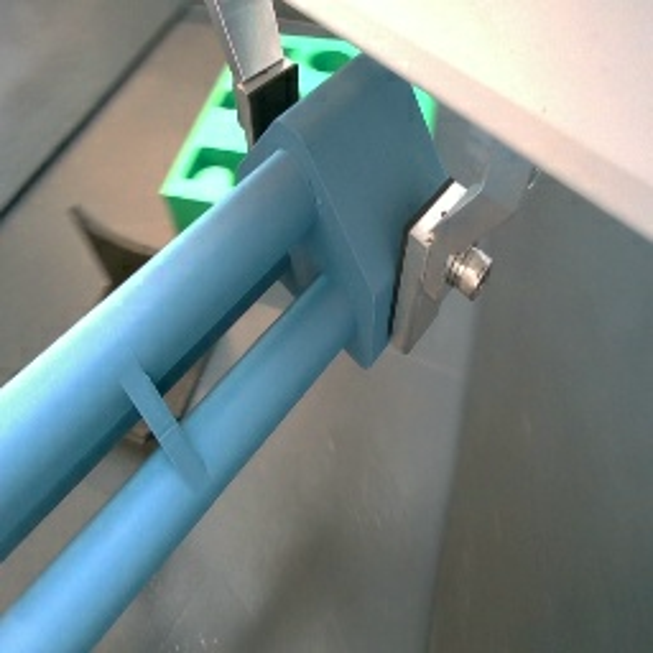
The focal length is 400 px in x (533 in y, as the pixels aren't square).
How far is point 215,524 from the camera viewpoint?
0.909ft

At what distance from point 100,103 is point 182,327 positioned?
0.530m

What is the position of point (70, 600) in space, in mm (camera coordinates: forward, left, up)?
(95, 60, -49)

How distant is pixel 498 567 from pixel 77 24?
645 mm

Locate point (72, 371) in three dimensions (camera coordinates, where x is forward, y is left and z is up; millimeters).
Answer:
(93, 58, -8)

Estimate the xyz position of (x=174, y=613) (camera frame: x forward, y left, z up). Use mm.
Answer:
(254, 93, -138)

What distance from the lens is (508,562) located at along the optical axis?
21.8 centimetres

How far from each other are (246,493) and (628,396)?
9.38 inches

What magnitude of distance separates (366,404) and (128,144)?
0.380 meters

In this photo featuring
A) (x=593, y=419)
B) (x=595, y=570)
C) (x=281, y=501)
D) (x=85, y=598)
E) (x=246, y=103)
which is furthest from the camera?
(x=281, y=501)

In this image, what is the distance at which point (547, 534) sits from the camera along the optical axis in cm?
20.9

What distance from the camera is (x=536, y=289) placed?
0.296 meters

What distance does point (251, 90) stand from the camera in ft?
0.473

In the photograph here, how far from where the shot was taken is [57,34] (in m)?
0.495

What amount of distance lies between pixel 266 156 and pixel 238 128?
0.292m

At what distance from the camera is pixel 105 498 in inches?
11.37

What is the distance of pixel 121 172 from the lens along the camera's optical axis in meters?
0.456

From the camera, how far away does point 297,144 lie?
11.8 cm

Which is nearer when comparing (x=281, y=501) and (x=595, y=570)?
(x=595, y=570)

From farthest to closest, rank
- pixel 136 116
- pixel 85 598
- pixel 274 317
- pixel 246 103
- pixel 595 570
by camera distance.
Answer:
pixel 136 116
pixel 274 317
pixel 595 570
pixel 246 103
pixel 85 598

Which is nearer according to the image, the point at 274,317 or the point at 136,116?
the point at 274,317

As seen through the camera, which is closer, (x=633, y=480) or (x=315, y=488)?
(x=633, y=480)

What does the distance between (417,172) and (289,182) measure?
0.043 meters
